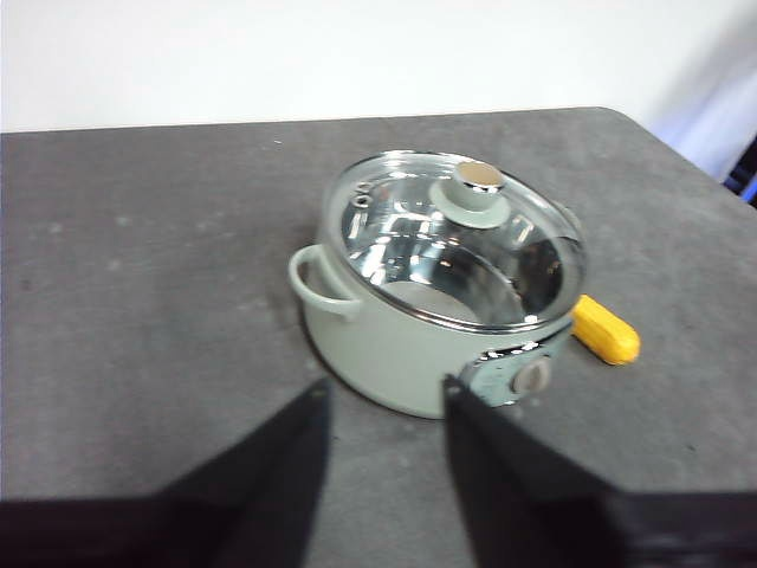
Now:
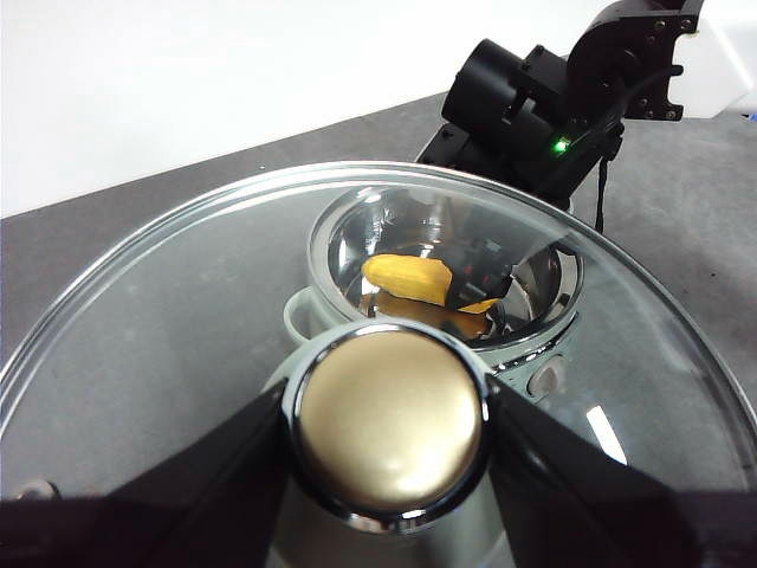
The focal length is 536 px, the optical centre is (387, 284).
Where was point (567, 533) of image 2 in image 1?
on the gripper
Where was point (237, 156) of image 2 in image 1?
[253, 126]
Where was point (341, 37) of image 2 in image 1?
[379, 35]
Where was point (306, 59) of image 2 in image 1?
[342, 49]
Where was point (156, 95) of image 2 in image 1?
[190, 46]
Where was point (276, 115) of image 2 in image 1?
[300, 95]
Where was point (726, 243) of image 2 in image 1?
[706, 302]
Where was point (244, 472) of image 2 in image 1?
on the gripper
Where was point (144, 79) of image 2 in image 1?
[183, 28]
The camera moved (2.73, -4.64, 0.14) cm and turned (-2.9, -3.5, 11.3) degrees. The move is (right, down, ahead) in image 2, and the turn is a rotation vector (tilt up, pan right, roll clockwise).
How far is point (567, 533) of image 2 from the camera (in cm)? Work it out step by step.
In image 1: it moves with the camera, so can't triangulate
Depth by eye ≈ 8.2 cm
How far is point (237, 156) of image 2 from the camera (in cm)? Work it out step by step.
In image 1: (253, 126)
Lens distortion: small
With the camera's turn undone = (253, 126) rotated by (2.9, 3.5, -11.3) degrees = (255, 125)
Disparity in y = 125 − 156 = -31 px
Pixels from centre = 125 − 284 = -159 px
Depth = (focal length × move down − pixels from centre × move ahead) ÷ disparity = (536 × (-4.64) − (-159) × 0.14) ÷ (-31) = (-2487.04 − (-22.26)) ÷ (-31) = -2464.78 ÷ (-31) = 79.5 cm
